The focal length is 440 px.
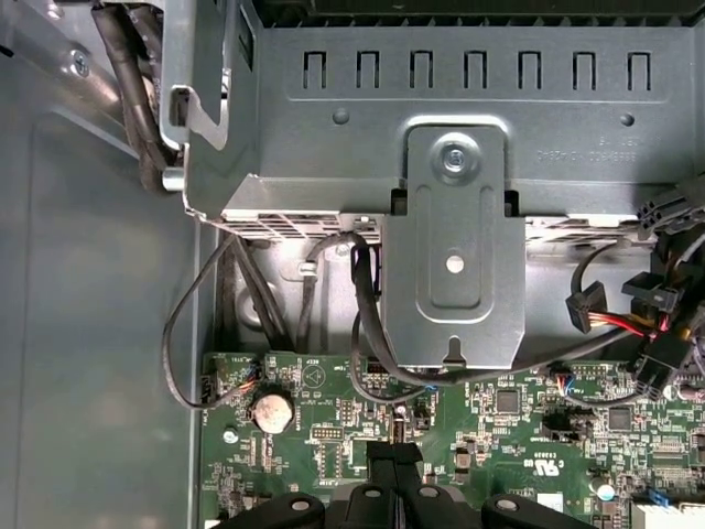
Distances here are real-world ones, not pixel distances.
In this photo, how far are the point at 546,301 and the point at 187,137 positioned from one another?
8.35 inches

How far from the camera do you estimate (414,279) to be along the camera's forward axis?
151 millimetres

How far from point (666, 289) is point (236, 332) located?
0.674 ft

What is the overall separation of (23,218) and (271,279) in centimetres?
14.5

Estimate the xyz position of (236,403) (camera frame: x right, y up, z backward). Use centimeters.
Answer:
(-6.3, -7.2, -23.4)

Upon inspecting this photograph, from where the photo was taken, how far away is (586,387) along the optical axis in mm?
227

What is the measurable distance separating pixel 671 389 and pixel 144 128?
27.0cm

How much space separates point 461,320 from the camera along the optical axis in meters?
0.149

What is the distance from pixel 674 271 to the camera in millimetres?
150

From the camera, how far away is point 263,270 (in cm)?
25.4

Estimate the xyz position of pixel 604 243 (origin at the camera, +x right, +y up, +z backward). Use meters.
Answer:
(0.133, 0.014, -0.228)

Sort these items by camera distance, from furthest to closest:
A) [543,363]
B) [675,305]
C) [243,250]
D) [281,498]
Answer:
[243,250] → [543,363] → [675,305] → [281,498]

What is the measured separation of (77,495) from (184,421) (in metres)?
0.081

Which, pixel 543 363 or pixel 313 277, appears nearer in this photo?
pixel 543 363

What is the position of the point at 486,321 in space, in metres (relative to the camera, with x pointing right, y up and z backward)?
(0.046, -0.017, -0.149)

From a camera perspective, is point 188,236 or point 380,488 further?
point 188,236

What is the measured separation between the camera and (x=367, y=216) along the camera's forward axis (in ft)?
0.517

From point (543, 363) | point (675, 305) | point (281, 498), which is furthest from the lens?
point (543, 363)

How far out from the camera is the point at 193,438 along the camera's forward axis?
22.8 cm

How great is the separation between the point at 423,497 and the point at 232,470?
16.3cm

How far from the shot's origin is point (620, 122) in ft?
0.494

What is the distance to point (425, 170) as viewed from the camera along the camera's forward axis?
0.499ft
